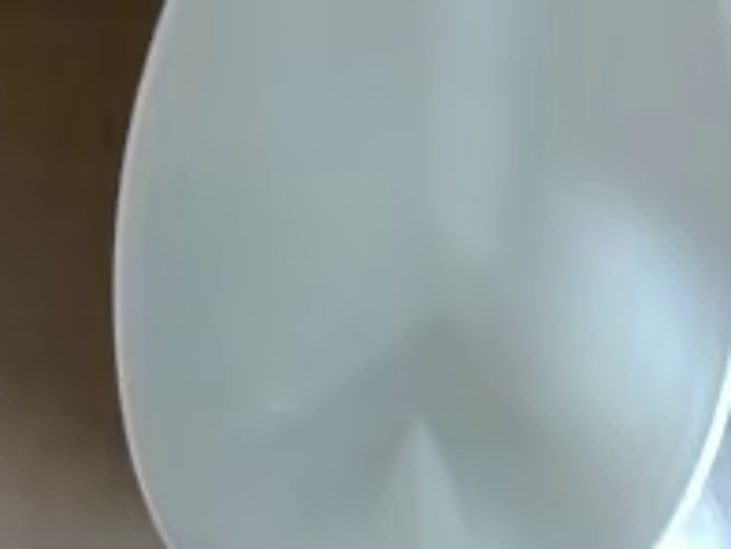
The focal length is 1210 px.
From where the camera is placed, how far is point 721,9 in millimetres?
82

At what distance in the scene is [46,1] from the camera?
85 millimetres

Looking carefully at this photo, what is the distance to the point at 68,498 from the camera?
10.1 cm

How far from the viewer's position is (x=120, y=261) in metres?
0.087

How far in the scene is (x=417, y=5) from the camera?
0.078 metres
